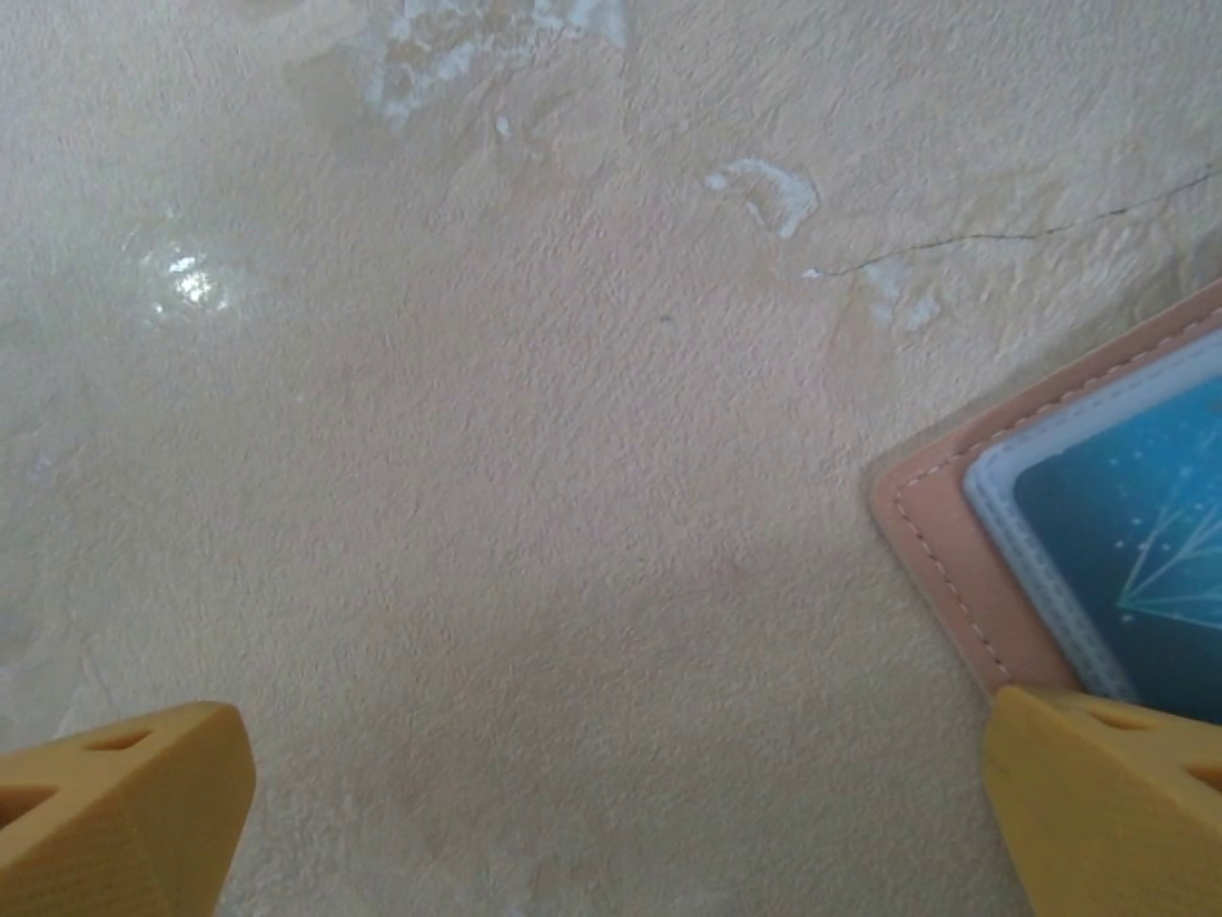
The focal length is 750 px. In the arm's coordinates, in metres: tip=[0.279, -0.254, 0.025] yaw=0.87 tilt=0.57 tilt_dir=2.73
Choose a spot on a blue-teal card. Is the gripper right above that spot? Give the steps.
Blue-teal card: at (1144, 535)
Spot straight below the gripper: (622, 706)
Gap right in the picture ≈ 0.061 m
Gap up in the picture ≈ 0.024 m
Picture right, in the arm's axes = (cos(yaw), sin(yaw)) = (cos(0.87), sin(0.87)) = (0.645, 0.764)
Picture up, in the arm's axes = (-sin(yaw), cos(yaw)) = (-0.764, 0.645)
Move = gap right × picture right + gap up × picture up = 0.061 × (0.645, 0.764) + 0.024 × (-0.764, 0.645) = (0.021, 0.062) m
Target = tip + move = (0.279, -0.254) + (0.021, 0.062) = (0.300, -0.192) m
Length of the move = √(0.021² + 0.062²) = 0.065 m
Lined up (within 0.02 m)? 0.065 ≥ 0.02, so no
